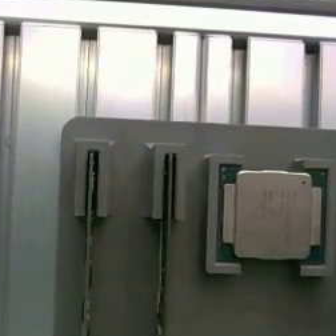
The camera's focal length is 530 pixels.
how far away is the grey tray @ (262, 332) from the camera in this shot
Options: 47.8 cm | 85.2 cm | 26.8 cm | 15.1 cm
26.8 cm
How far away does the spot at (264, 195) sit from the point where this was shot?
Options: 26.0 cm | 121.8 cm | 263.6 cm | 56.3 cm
26.0 cm
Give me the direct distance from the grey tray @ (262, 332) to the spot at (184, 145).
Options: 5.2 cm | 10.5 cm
10.5 cm
